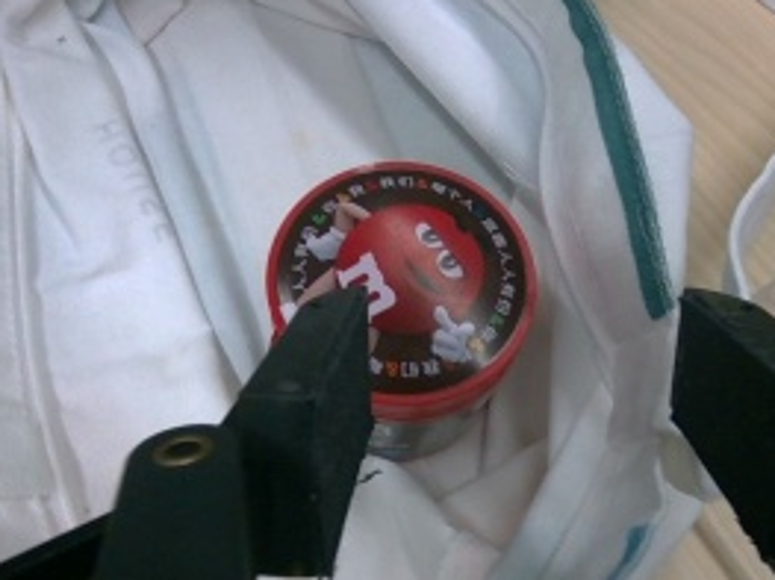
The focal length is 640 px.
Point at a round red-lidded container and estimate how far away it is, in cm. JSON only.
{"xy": [402, 231], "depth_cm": 15.5}
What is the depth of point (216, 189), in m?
0.238
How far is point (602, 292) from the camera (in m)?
0.158
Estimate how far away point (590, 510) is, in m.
0.151
